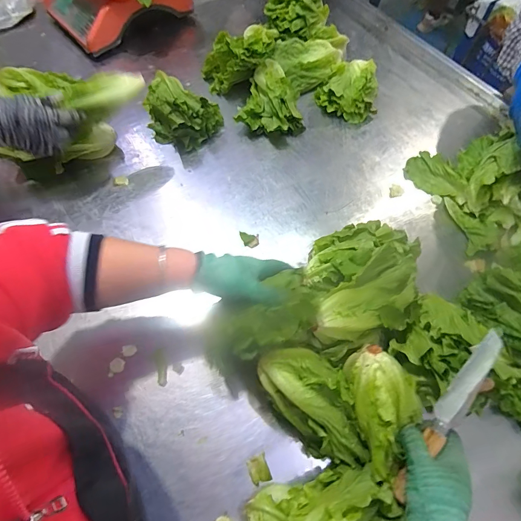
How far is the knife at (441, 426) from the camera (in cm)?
37.4
